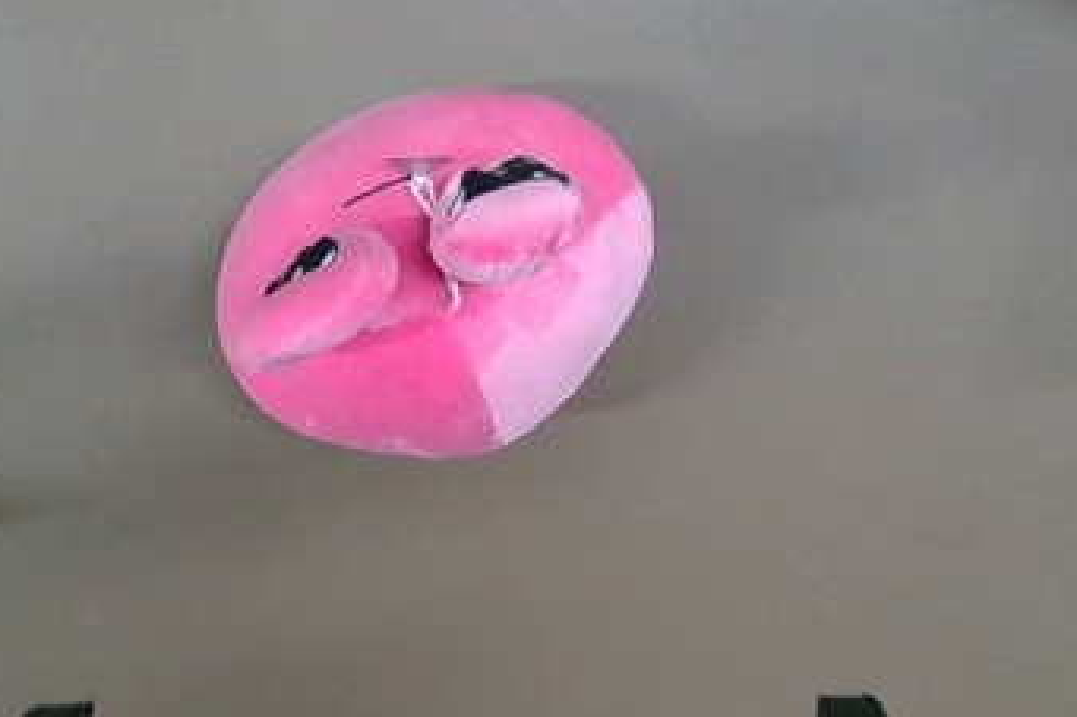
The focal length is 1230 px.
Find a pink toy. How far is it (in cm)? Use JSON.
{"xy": [431, 273], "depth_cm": 44.1}
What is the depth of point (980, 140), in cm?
57.4
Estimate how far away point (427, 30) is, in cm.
57.0
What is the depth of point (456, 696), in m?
0.637
